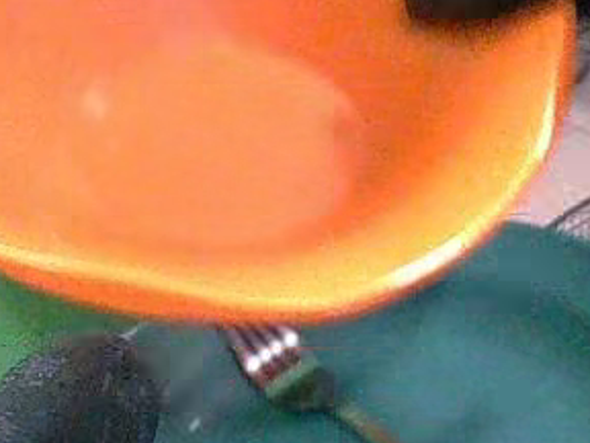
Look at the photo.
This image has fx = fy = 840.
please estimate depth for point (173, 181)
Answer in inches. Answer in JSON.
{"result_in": 10.1}
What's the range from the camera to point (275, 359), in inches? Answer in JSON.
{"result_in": 13.1}
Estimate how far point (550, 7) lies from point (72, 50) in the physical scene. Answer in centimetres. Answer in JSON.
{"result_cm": 14.2}
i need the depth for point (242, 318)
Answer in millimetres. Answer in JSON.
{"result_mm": 170}
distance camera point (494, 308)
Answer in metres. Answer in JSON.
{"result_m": 0.333}
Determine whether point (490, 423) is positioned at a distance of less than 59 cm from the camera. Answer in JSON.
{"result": true}
